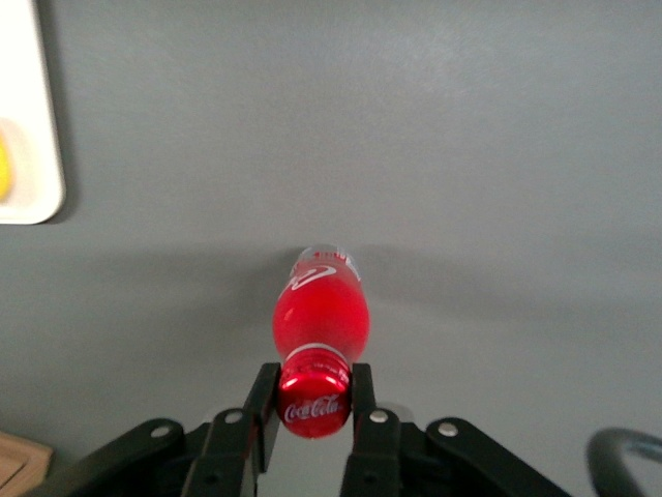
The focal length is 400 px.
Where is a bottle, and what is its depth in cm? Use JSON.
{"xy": [321, 323], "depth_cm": 16.9}
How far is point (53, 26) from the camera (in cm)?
32.1
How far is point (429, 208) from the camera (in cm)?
35.9
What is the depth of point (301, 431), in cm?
13.1
